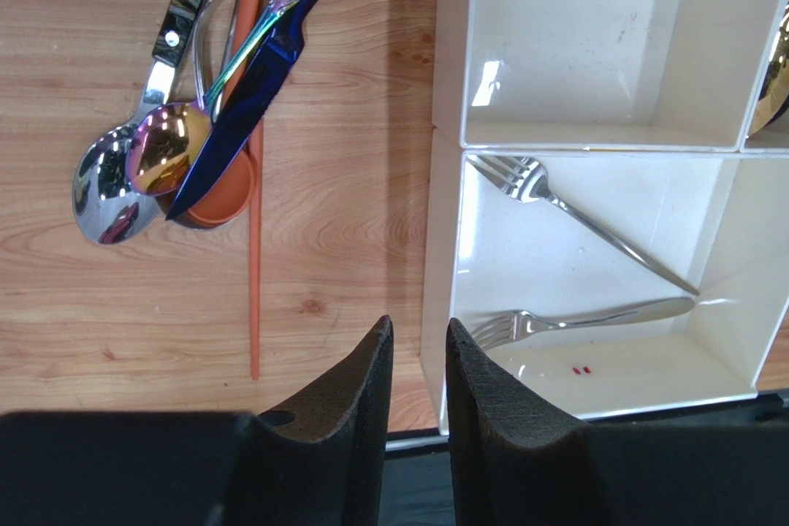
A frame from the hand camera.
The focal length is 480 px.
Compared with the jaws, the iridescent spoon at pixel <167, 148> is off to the left.
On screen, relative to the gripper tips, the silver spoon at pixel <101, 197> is higher.
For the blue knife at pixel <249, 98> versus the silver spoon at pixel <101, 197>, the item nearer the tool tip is the blue knife.
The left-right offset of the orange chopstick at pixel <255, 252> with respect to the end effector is 0.102 meters left.
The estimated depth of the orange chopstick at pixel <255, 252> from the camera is 0.289 meters.
